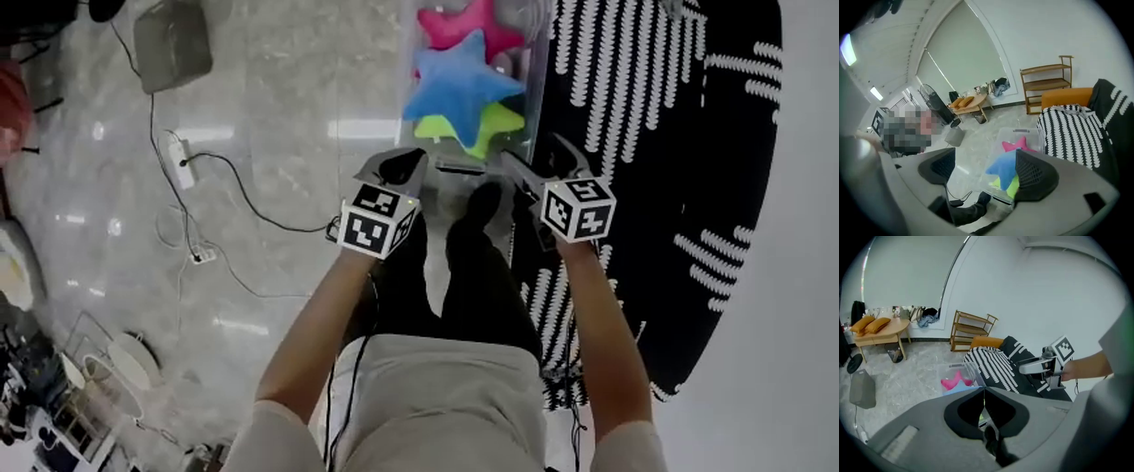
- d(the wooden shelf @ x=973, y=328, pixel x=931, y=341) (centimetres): 90.2
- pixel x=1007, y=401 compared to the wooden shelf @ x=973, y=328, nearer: pixel x=1007, y=401
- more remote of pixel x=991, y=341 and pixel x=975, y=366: pixel x=991, y=341
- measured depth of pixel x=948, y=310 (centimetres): 99.8
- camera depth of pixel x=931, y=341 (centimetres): 119.4
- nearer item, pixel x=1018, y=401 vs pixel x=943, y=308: pixel x=1018, y=401
